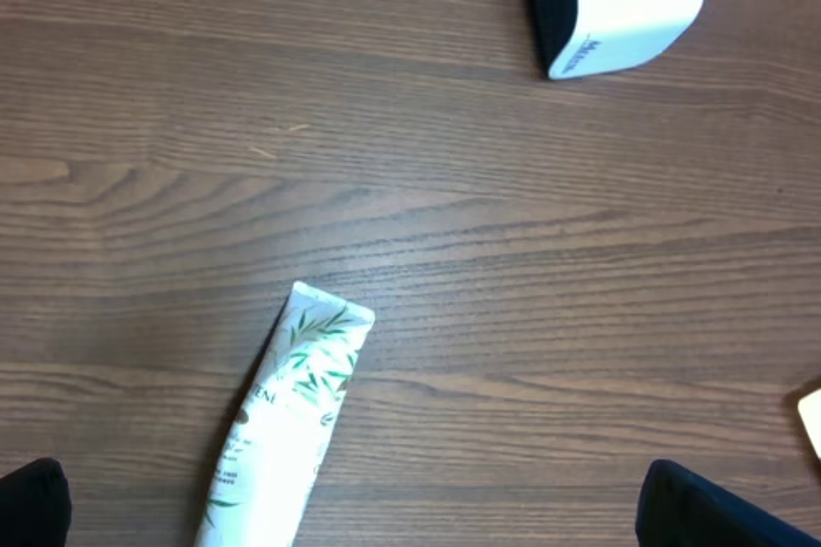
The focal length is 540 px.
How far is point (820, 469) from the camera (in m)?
0.396
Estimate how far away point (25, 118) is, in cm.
32.1
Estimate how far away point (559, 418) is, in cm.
36.5
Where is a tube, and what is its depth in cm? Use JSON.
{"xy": [279, 440], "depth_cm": 29.3}
